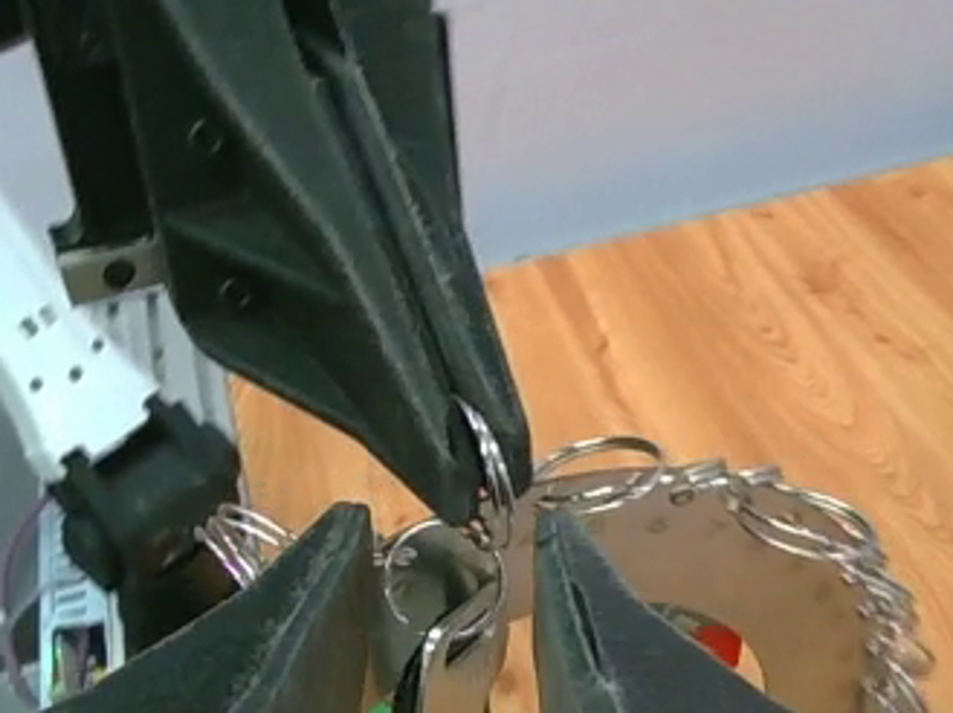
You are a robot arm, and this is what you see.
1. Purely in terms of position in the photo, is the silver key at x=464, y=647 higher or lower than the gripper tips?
In the photo, the silver key at x=464, y=647 appears lower than the gripper tips.
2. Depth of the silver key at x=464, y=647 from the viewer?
16.6cm from the camera.
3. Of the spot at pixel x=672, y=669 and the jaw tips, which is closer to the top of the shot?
The jaw tips are nearer the top of the shot than the spot at pixel x=672, y=669.
